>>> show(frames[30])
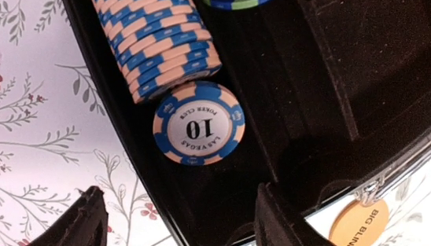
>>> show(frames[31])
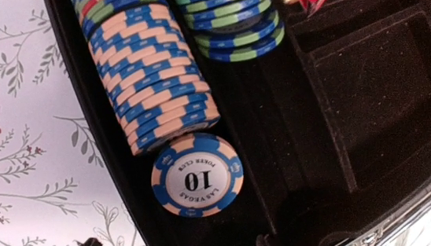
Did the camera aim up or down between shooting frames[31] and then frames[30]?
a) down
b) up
a) down
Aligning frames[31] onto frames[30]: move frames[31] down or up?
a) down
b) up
b) up
